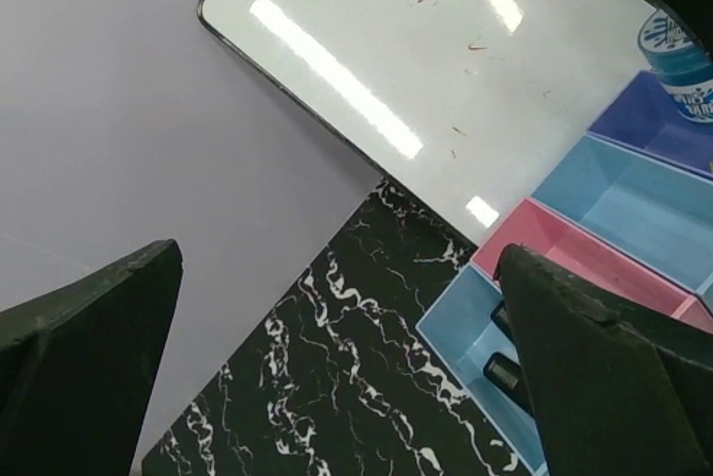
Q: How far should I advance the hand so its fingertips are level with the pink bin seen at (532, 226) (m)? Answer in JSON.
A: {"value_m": 0.21}
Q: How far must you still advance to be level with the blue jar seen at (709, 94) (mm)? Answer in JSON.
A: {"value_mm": 196}
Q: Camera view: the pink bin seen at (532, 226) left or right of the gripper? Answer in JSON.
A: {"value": "right"}
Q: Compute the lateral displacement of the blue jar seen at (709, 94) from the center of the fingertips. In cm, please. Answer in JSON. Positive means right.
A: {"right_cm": 24}
